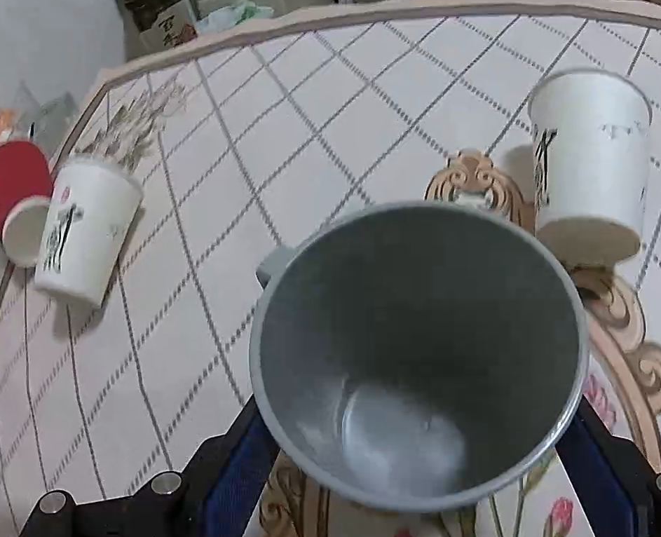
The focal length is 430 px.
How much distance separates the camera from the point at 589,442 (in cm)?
7.6

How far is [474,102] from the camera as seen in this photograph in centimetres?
27.3

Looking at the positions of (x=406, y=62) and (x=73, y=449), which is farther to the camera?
(x=406, y=62)

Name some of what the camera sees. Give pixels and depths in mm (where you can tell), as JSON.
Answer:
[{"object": "red ribbed cup", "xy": [16, 197]}, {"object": "grey metal mug", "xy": [420, 358]}, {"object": "white paper cup", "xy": [84, 233], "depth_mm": 246}]

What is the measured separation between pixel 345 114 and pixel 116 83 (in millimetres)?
343

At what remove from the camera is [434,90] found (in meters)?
0.289

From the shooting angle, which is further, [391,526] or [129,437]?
[129,437]

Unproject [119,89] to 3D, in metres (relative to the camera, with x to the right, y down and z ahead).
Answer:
(-0.261, -0.209, 0.442)

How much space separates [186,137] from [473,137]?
23.0 cm

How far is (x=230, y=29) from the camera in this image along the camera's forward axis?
426 millimetres

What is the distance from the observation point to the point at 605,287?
7.36 inches

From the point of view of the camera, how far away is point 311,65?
1.129ft

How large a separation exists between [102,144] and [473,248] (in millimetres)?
402

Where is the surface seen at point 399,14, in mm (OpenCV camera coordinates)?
(55, -244, 360)

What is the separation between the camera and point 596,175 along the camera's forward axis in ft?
0.523

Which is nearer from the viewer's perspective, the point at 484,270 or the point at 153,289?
the point at 484,270

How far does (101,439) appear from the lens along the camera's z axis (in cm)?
22.5

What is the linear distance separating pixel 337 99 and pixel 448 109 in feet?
0.278
